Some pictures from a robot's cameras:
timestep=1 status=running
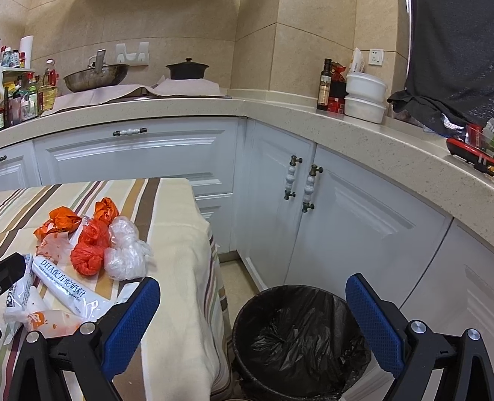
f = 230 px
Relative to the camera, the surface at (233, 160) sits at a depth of 35.0 in.
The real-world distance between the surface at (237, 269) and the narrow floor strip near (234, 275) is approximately 1.8 in.
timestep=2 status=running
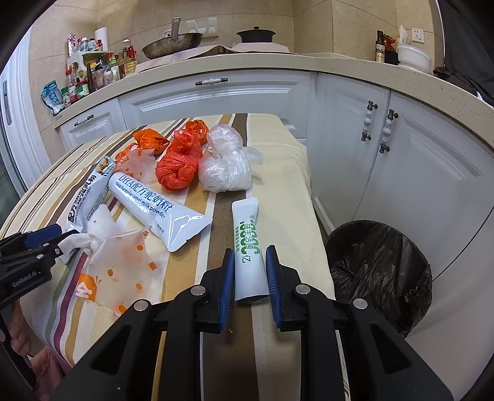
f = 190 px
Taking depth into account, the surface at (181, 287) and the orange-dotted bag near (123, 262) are 1.7 in apart.
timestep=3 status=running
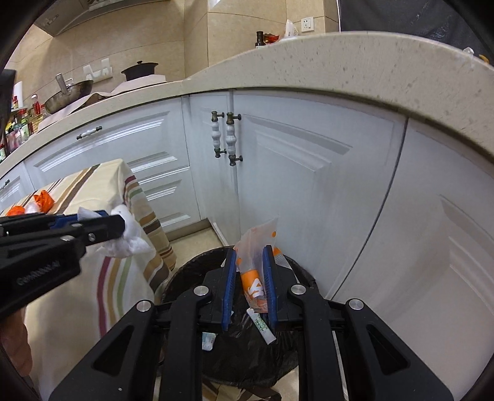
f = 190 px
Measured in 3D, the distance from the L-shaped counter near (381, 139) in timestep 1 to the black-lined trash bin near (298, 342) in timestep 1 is 17.6 in.
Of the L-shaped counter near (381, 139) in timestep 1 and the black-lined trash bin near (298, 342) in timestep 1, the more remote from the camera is the black-lined trash bin.
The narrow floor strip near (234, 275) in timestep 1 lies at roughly 42.0 in from the camera.
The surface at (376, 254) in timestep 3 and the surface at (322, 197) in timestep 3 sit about 4.0 in from each other.
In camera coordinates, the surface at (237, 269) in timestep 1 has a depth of 43.5 in.
